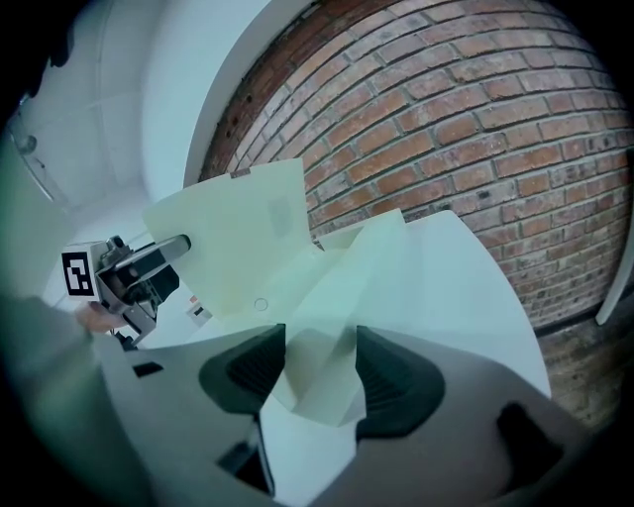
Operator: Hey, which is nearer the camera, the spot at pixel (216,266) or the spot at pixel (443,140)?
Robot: spot at pixel (216,266)
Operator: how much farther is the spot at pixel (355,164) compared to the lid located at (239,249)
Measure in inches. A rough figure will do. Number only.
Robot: 7
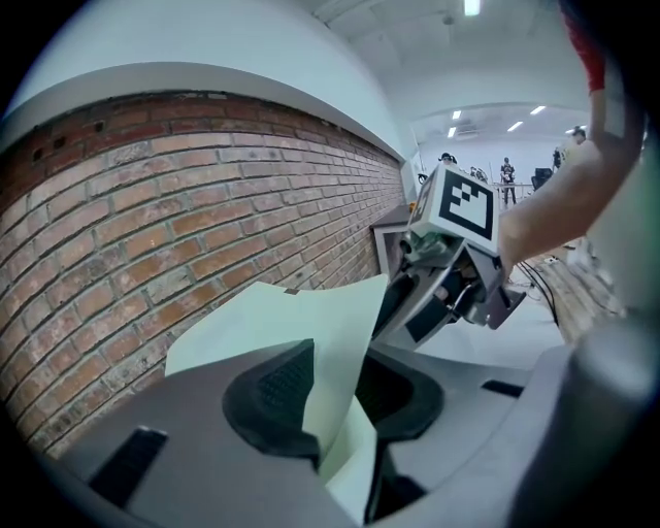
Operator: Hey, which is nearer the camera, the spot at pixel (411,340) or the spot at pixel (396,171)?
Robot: spot at pixel (411,340)
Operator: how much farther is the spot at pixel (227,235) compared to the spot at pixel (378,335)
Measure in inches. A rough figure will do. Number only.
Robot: 11
